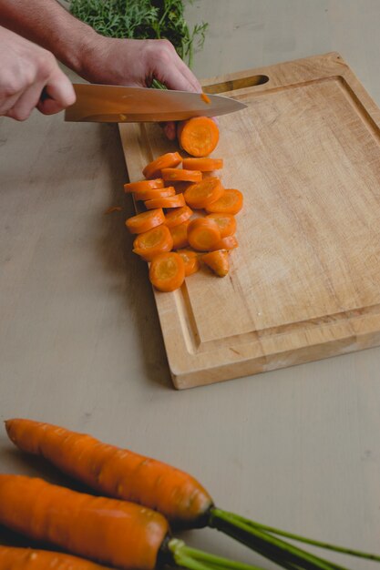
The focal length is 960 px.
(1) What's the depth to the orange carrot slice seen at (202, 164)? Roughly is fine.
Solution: Around 96cm.
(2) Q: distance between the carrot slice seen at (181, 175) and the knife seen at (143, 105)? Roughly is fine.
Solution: Around 9cm.
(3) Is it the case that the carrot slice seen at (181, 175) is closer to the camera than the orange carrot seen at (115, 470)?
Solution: No.
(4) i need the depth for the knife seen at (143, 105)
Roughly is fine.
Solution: Around 98cm.
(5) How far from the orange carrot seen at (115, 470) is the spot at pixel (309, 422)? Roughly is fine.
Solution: Around 16cm.
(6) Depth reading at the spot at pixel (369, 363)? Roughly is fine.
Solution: Around 81cm.
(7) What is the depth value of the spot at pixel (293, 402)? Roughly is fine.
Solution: Around 79cm.
